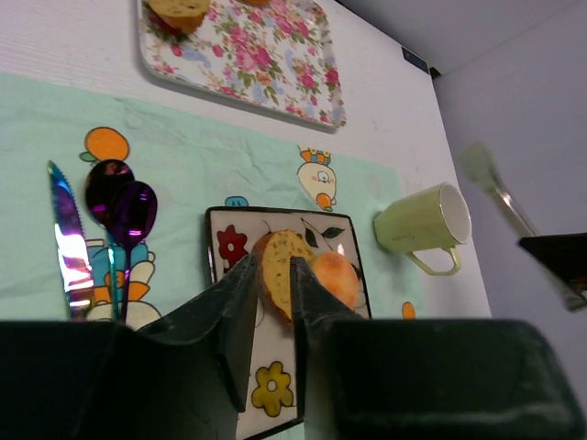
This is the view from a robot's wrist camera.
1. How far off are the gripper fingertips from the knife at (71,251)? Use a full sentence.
Measured from the fingertips, the knife at (71,251) is 7.9 inches away.
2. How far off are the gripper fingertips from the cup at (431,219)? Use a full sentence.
Measured from the fingertips, the cup at (431,219) is 13.9 inches away.
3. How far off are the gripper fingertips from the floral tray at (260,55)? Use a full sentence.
Measured from the fingertips, the floral tray at (260,55) is 15.3 inches away.
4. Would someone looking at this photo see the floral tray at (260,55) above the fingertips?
Yes.
